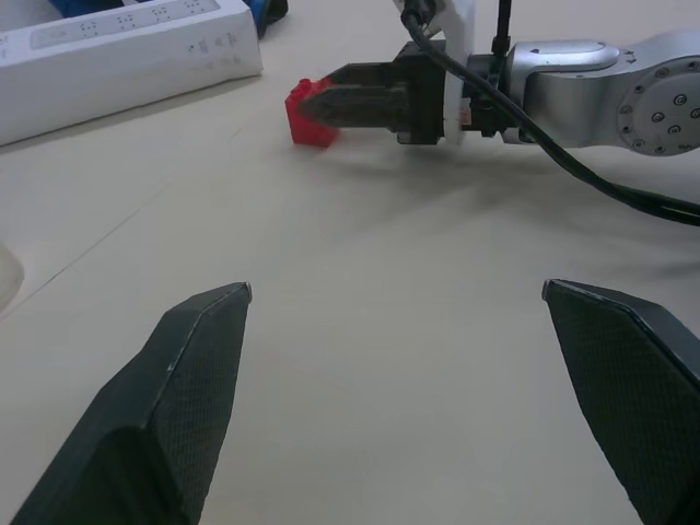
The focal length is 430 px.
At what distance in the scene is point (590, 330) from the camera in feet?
0.270

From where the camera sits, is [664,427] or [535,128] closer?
[664,427]

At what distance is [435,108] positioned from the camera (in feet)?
0.893

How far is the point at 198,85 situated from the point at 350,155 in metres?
0.204

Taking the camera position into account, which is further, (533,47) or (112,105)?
(112,105)

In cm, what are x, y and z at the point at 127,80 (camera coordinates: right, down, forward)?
(-21.0, -17.4, 40.3)

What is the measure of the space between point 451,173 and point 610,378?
23.9cm

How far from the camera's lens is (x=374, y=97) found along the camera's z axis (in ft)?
0.926

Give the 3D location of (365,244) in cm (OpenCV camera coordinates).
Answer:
(0.9, -1.2, 25.9)

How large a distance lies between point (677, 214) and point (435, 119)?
0.149 metres

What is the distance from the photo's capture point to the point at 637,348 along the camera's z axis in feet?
0.227

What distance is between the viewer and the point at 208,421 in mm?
72

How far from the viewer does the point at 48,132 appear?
41.5cm

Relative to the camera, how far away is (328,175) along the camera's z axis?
1.017ft

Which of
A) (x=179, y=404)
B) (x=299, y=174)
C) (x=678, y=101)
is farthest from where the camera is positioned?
(x=299, y=174)

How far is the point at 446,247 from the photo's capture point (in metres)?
0.251

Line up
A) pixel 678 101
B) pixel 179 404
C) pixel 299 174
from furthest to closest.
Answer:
pixel 299 174 → pixel 678 101 → pixel 179 404

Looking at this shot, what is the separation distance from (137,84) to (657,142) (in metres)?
0.425

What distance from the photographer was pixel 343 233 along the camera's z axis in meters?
0.267

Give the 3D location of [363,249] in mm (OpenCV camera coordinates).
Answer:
(8, -8, 256)

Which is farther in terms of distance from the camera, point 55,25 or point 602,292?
point 55,25

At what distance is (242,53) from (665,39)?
345mm

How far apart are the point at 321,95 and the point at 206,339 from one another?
10.23 inches
